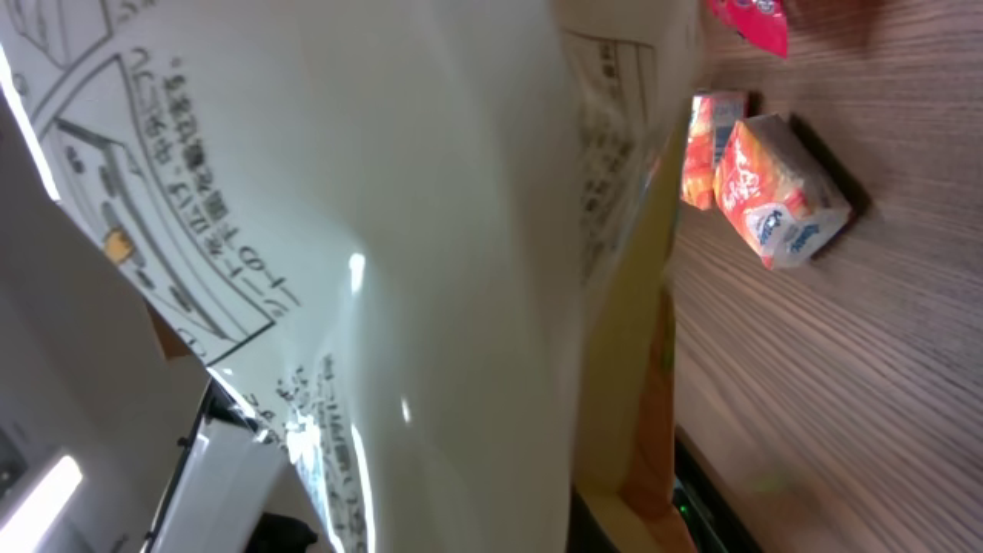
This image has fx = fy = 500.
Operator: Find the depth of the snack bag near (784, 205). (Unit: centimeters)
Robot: 24.6 cm
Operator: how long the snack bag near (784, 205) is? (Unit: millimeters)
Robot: 75 mm
